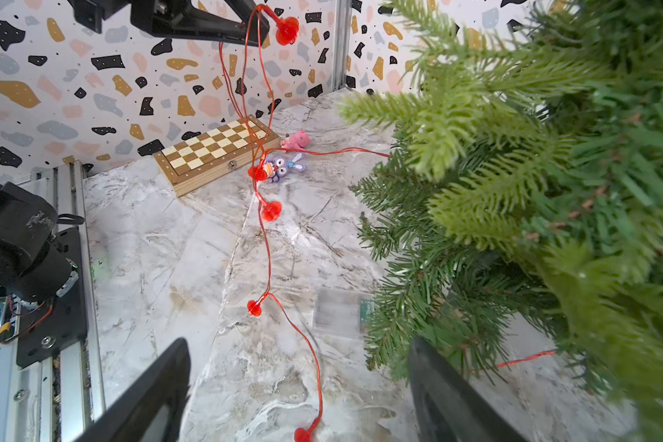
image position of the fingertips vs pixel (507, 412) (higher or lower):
Higher
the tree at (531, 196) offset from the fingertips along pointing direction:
3.7 cm
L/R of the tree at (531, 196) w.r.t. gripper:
Right
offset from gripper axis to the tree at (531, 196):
Right by 9.2 cm, up by 3.7 cm
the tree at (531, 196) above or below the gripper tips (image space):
Above
